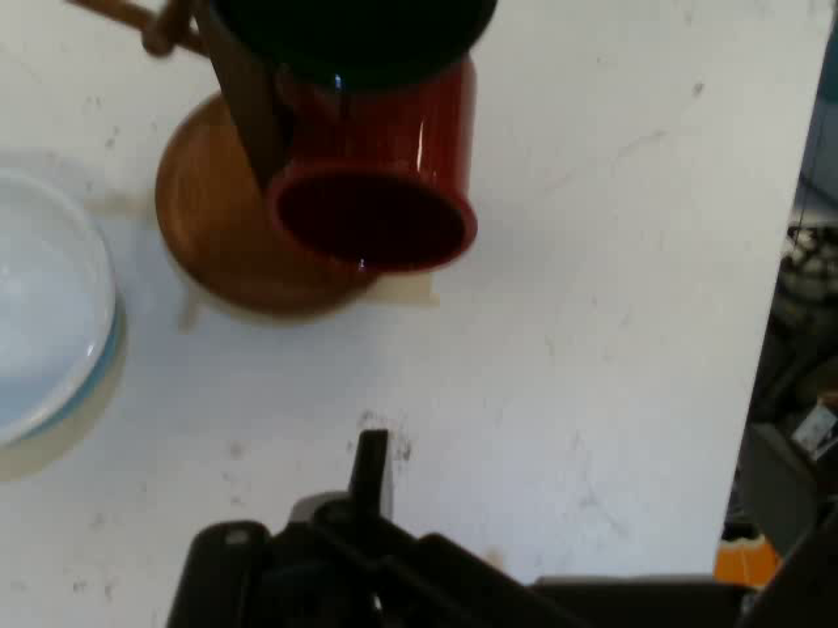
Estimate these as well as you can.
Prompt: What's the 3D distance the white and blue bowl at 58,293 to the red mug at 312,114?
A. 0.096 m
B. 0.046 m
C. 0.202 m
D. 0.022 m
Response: C

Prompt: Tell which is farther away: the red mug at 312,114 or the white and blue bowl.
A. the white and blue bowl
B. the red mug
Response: A

